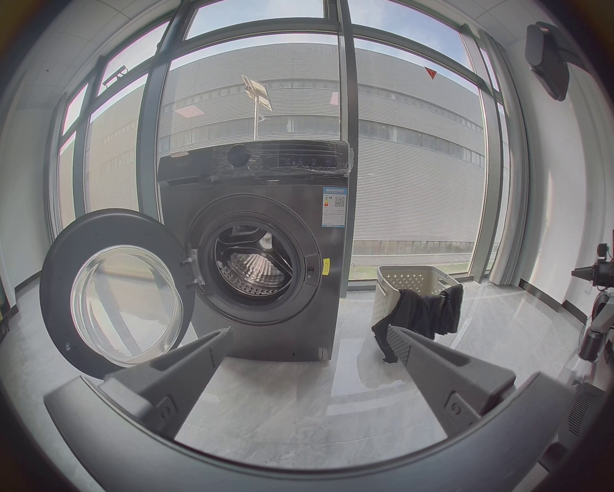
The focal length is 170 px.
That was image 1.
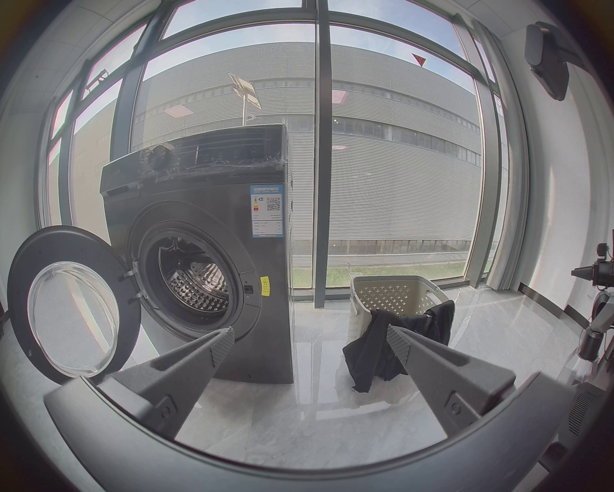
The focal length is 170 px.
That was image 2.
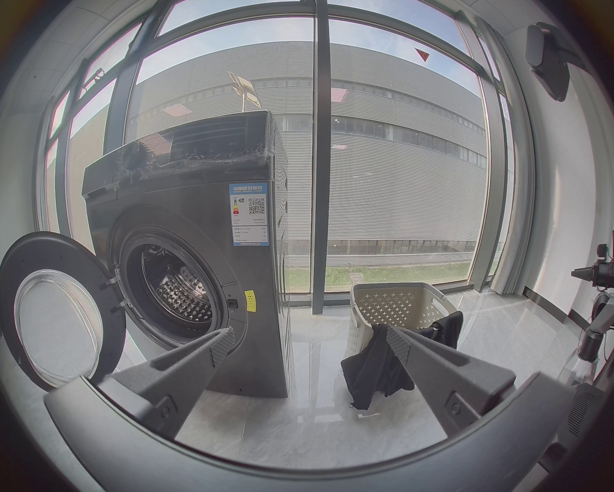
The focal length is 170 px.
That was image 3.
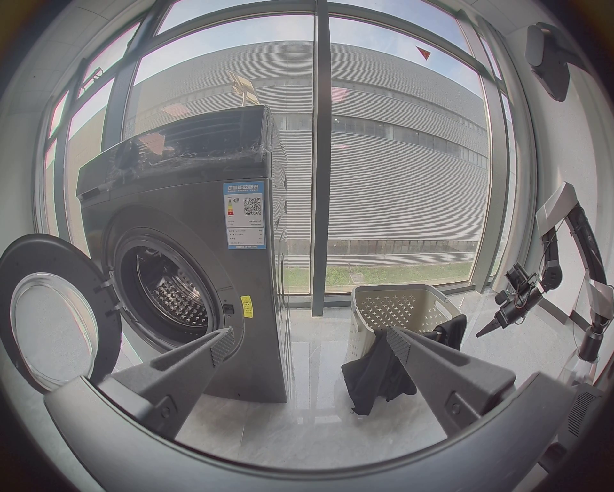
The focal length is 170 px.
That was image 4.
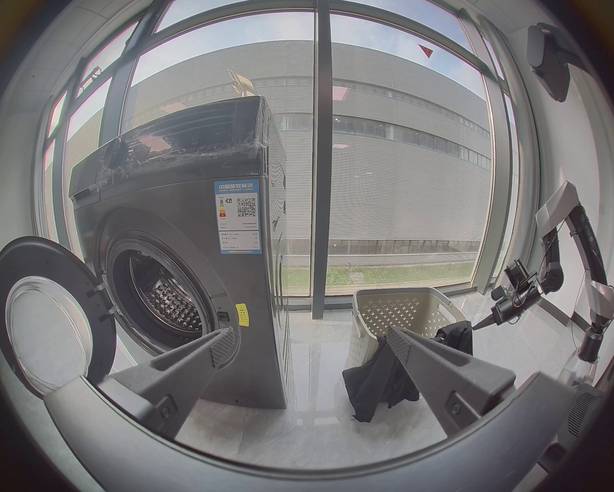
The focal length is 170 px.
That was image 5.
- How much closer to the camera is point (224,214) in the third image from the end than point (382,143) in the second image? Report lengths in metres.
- 0.617 m
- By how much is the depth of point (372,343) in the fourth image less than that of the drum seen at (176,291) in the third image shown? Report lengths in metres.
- 0.074 m
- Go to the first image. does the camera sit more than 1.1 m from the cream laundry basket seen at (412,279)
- no
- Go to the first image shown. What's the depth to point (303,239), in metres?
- 0.484 m
